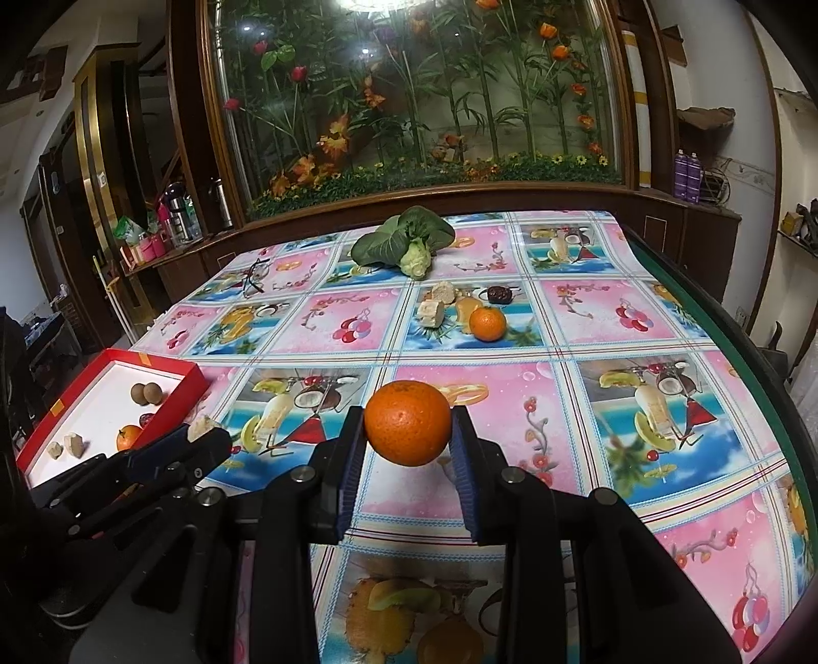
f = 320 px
In comparison to the dark round fruit at (137, 393), how is the orange at (407, 418) placed relative to the camera: closer or farther?
A. closer B. farther
A
in the frame, does the dark round fruit at (137, 393) sit left or right of the orange at (407, 418)?
A. right B. left
B
Quick one: the orange at (407, 418) narrower than 4 centimetres?
A. No B. Yes
B
